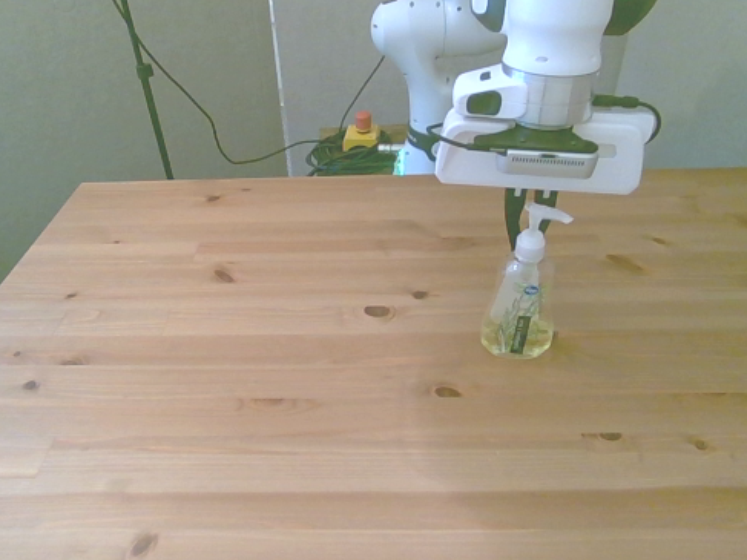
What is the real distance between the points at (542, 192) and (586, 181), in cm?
4.3
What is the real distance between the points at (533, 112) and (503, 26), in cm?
8.8
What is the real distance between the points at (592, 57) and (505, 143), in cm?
11.0
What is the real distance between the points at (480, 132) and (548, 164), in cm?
7.4
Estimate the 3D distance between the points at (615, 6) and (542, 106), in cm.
13.7
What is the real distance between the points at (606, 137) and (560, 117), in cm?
6.0
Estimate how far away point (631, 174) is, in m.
0.582
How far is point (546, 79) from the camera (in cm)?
52.5
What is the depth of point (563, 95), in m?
0.531
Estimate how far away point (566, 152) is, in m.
0.583
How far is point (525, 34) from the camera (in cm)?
52.3
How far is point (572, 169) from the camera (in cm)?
59.0
